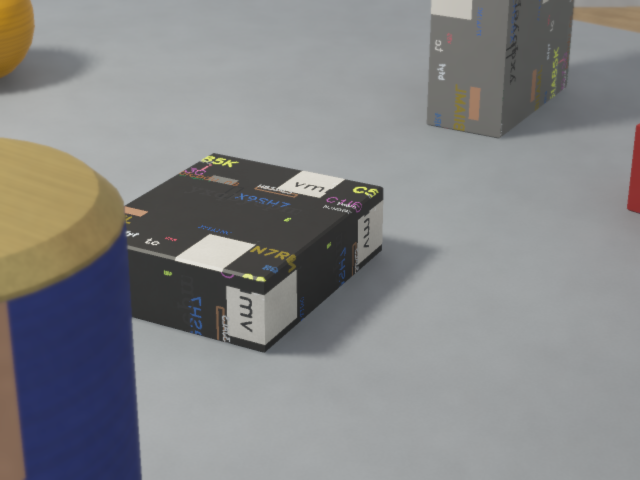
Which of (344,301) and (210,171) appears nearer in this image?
(344,301)

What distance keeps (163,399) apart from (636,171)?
0.720 feet

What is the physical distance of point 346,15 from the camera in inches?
30.69

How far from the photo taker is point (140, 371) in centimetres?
40.1

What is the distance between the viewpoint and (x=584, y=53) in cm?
71.0

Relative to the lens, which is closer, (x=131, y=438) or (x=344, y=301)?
(x=131, y=438)

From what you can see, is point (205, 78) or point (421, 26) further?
point (421, 26)

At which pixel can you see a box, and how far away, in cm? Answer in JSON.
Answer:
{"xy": [246, 247], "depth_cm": 42.1}

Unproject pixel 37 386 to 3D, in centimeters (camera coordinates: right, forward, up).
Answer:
(-4.3, 19.8, -2.2)

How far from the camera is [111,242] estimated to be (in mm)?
207

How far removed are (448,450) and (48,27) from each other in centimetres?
47.0

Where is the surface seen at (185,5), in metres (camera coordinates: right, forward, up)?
(-0.082, 0.799, 0.143)

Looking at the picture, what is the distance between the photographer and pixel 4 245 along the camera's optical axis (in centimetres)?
19.5

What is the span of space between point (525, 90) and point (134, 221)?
23.5cm

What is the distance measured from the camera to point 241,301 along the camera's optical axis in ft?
1.337

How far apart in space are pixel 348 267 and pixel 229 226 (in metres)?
0.047

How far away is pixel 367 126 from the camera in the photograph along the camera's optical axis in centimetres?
60.3

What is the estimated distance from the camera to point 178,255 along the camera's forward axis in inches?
16.35
